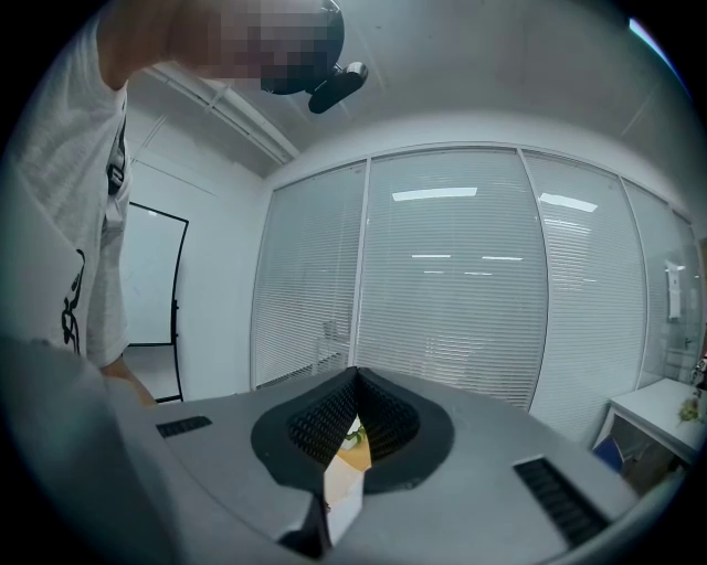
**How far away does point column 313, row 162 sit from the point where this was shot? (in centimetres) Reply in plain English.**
In camera coordinates, point column 313, row 162 has a depth of 150 centimetres.

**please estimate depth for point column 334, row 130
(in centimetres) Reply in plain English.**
Along the camera's viewing axis, point column 334, row 130 is 148 centimetres out.

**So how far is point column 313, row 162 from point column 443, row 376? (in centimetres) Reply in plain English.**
The Euclidean distance from point column 313, row 162 to point column 443, row 376 measures 214 centimetres.

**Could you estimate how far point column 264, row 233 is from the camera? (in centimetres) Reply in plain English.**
Point column 264, row 233 is at a depth of 165 centimetres.

